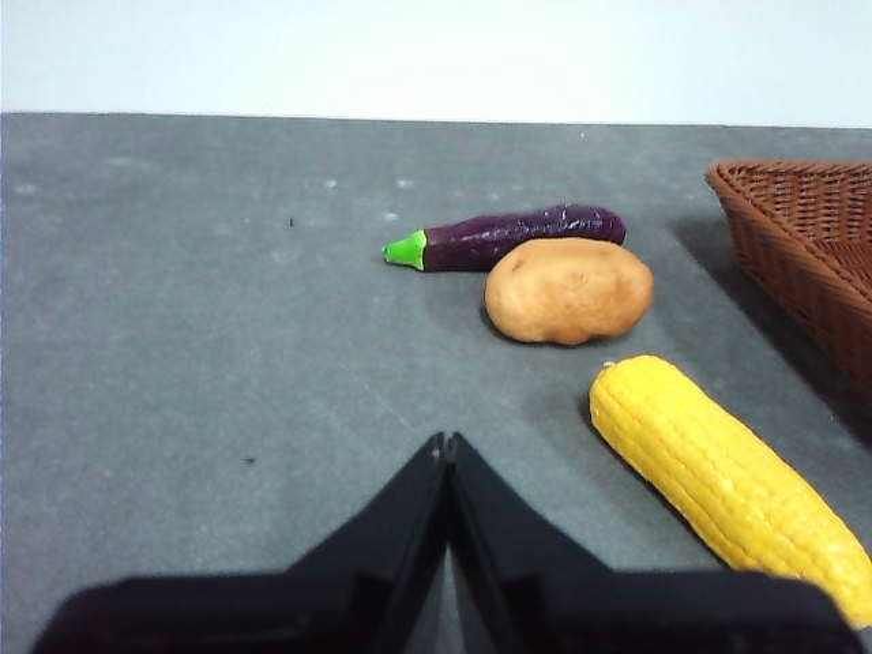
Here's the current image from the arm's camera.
The potato seen at column 567, row 292 is located twenty-one centimetres from the end effector's fingertips.
For the tool tip to get to the bumpy yellow vegetable seen at column 750, row 504, move it eleven centimetres right, seven centimetres down and eight centimetres forward.
The purple eggplant seen at column 473, row 244 sits forty-one centimetres from the camera.
I need to move sideways to line up with the purple eggplant seen at column 473, row 244, and the move is two centimetres right.
Relative to the jaws, the side-to-side position of the woven basket seen at column 777, row 232 is nineteen centimetres right.
